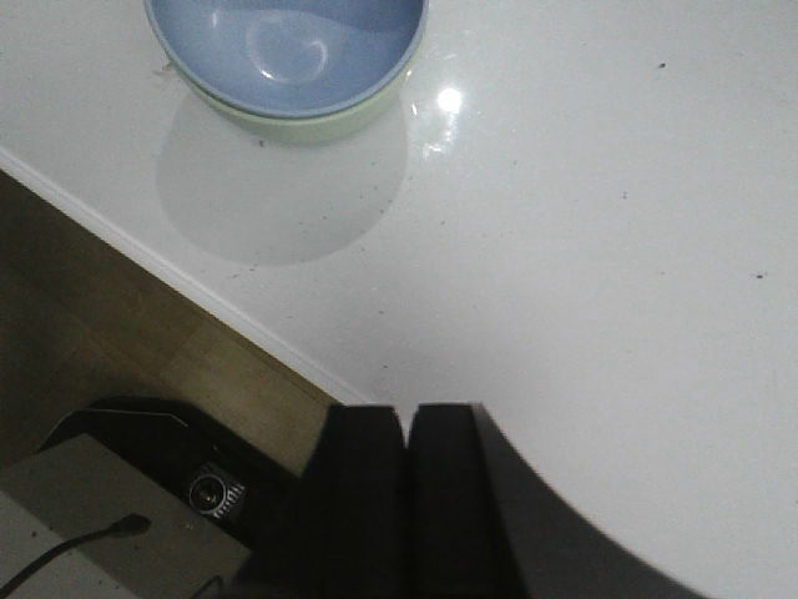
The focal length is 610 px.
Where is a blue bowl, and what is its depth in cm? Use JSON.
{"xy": [272, 59], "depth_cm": 36.9}
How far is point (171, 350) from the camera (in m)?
1.113
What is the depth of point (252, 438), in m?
1.072
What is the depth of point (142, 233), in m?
0.338
